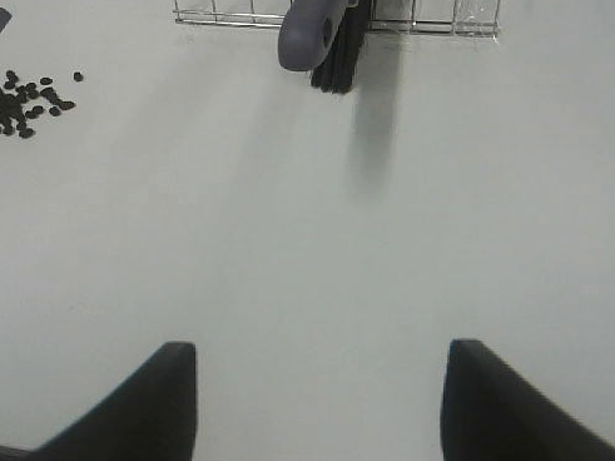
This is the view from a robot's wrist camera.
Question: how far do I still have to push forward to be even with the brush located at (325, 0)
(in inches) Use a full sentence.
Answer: The brush located at (325, 0) lies ahead of the gripper tips, along the gripper axis, by 11.5 in.

